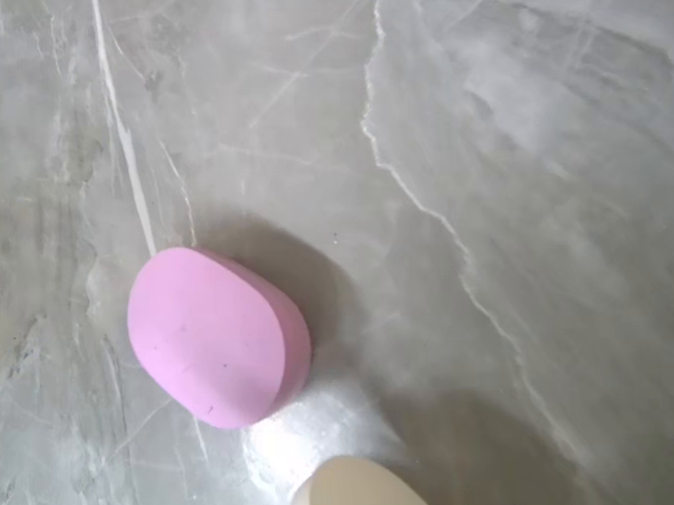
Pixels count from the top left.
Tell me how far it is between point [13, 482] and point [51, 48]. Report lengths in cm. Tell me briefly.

Roughly 18.7 centimeters.

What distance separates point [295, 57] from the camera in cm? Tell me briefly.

Around 16.3 centimeters.

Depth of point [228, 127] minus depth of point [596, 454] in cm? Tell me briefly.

The gap is 4.3 centimeters.

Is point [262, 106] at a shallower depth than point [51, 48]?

Yes

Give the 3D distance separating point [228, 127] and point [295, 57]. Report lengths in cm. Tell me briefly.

Estimated: 3.1 centimeters.

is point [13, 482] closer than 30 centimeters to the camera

Yes

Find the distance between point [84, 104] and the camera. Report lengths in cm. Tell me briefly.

Close to 19.8 centimeters.

